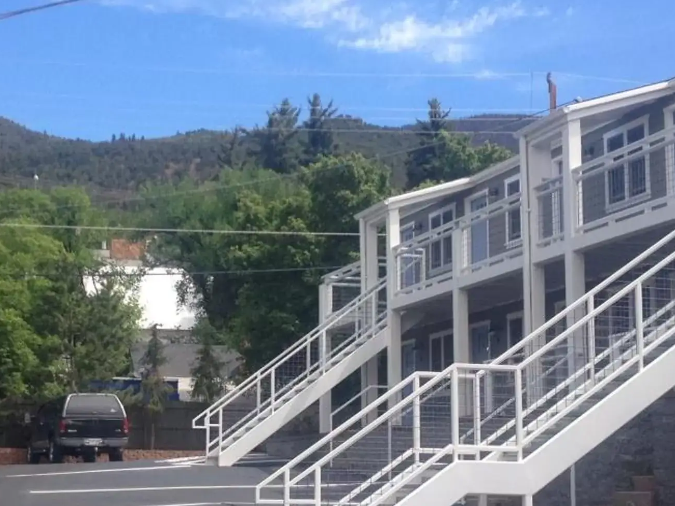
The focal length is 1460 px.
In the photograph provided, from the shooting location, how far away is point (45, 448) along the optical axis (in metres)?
38.1

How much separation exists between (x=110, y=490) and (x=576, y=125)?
987 centimetres

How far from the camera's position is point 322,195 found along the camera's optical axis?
1885 inches

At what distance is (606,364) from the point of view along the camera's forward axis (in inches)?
723

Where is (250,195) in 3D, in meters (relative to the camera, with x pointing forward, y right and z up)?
(52.63, -3.14, 2.07)

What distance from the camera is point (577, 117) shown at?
2499cm

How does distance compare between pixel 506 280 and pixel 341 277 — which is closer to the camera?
pixel 506 280

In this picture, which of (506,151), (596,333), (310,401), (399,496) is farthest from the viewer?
(506,151)

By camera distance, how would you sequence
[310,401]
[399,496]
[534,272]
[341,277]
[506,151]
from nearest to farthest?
[399,496] < [534,272] < [310,401] < [341,277] < [506,151]

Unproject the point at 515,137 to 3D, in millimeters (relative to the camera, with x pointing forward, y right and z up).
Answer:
(27335, 3296, 2137)

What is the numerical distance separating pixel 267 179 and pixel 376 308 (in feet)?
121

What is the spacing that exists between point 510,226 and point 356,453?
27.3 ft

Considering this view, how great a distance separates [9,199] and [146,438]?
20463 mm

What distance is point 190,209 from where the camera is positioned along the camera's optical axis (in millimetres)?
61335

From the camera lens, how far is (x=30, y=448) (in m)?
39.4

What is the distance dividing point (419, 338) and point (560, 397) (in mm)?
17362

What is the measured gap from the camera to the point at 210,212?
2341 inches

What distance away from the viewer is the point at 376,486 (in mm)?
17972

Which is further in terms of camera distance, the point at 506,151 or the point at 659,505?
the point at 506,151

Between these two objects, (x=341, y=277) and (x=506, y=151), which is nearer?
(x=341, y=277)

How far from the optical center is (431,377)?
1601 centimetres

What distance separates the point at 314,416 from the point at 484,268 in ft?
26.8

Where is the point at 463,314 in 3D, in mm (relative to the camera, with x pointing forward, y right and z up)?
(28639, 2449, -1212)
